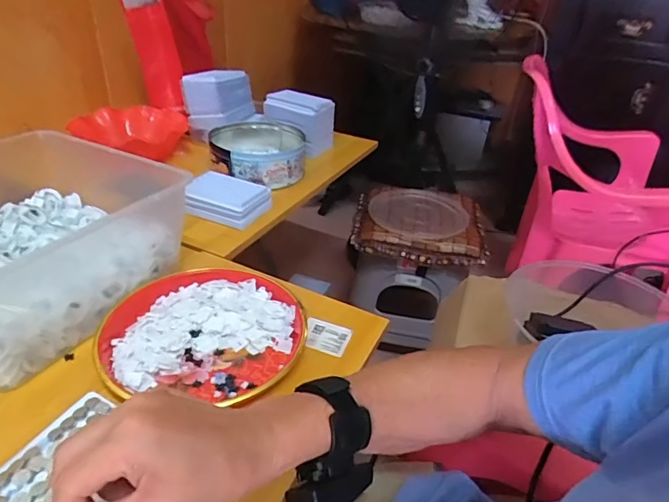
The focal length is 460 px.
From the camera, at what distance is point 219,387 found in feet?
1.554

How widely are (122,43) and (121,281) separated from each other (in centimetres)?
77.7

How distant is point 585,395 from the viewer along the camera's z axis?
32.2cm

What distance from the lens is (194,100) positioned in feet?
3.084

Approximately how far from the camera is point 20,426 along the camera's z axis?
1.389ft

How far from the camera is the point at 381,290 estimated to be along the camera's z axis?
1089 millimetres

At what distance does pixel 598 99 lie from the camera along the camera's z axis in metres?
1.414

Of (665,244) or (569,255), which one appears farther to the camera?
(569,255)

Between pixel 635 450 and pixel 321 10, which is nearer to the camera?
pixel 635 450

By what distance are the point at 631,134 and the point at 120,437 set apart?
4.844 ft

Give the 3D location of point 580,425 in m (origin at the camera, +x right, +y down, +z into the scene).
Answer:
(0.171, 0.121, 0.322)

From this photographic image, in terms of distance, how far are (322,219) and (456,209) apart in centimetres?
75.9

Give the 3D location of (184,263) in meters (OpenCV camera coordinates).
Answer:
(-0.213, 0.018, 0.661)

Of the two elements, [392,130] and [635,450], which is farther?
[392,130]

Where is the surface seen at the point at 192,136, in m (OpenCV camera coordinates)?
(-0.307, -0.248, 1.003)

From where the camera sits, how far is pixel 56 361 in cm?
48.8

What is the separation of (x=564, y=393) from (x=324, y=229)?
140.8 cm

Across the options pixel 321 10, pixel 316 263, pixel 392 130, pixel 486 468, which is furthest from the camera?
pixel 392 130

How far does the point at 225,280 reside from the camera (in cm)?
59.8

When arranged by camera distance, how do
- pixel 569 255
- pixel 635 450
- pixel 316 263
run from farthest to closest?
pixel 316 263
pixel 569 255
pixel 635 450

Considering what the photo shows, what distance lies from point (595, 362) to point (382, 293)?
773mm

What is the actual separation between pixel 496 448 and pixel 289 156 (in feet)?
1.940

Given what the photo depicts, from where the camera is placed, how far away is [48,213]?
64.2cm
